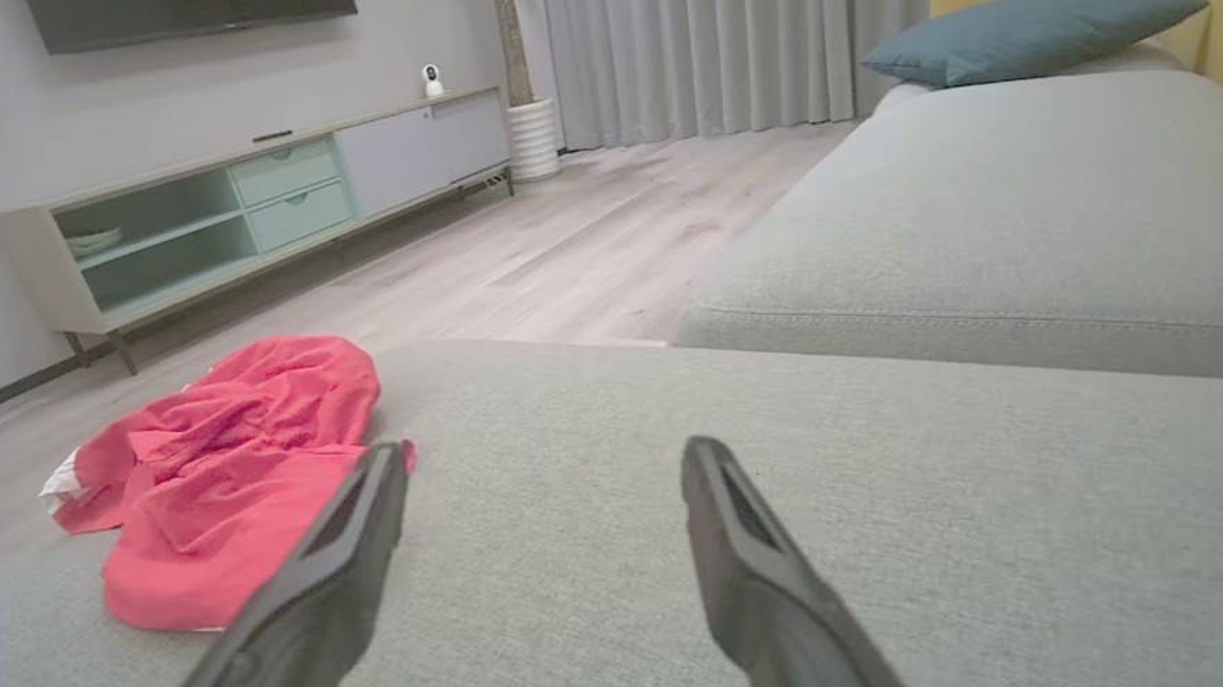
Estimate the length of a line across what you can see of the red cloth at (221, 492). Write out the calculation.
Physical size ≈ 16.4 cm
Edges: (107, 559), (372, 406)
Size in pixels = √((372 - 107)² + (559 - 406)²) = 306 px
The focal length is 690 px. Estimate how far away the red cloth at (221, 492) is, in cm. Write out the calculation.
Distance from the camera = focal length · physical size / size in pixels = 690 · 16.4 / 306 = 37.0 cm
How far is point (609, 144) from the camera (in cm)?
404.2
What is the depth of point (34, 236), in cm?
180.2
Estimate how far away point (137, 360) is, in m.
2.084
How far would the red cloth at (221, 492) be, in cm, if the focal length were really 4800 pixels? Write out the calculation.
Distance from the camera = focal length · physical size / size in pixels = 4800 · 16.4 / 306 = 257.3 cm
